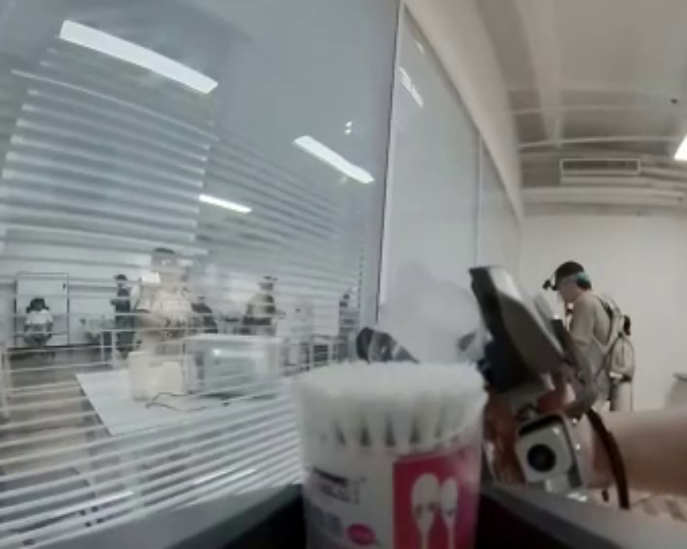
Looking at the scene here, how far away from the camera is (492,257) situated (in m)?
2.21

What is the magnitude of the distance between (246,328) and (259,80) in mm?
492

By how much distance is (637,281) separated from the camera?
2.85m

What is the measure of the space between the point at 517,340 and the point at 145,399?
503 millimetres

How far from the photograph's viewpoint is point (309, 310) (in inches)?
27.18

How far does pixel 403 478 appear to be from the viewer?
0.170 feet

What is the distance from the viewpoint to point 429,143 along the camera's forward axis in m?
1.22

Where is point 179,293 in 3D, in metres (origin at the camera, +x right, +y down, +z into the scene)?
(-0.264, 0.024, 0.473)

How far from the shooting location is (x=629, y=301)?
2.85 metres

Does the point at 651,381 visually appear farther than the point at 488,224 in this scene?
Yes

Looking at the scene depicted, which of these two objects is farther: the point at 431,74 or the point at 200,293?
the point at 431,74

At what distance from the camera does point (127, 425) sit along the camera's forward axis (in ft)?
1.24

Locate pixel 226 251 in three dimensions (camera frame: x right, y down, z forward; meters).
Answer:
(-0.208, -0.045, 0.544)

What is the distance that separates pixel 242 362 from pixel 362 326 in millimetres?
382

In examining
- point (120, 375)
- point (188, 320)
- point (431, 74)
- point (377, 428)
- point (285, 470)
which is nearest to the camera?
point (377, 428)

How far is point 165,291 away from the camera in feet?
1.49

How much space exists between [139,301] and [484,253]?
2.01 m
